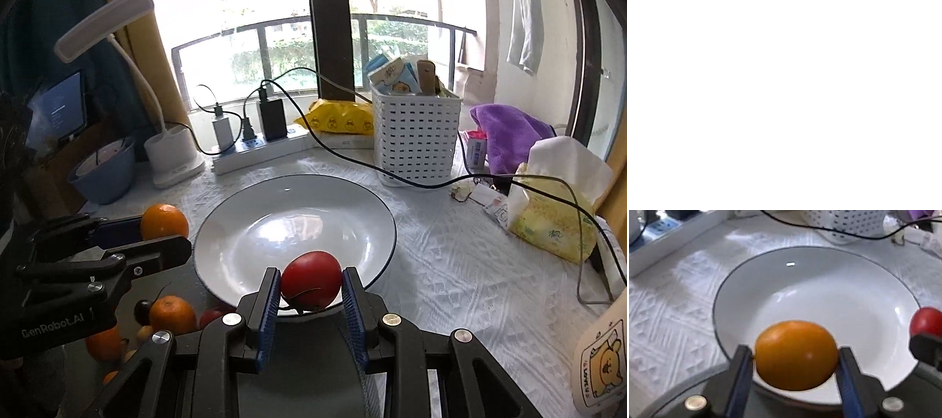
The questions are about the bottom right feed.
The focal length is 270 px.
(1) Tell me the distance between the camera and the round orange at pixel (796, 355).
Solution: 10.0 cm
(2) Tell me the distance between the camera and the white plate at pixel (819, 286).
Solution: 27.0 cm
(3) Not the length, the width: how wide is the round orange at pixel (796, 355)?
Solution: 3.5 cm
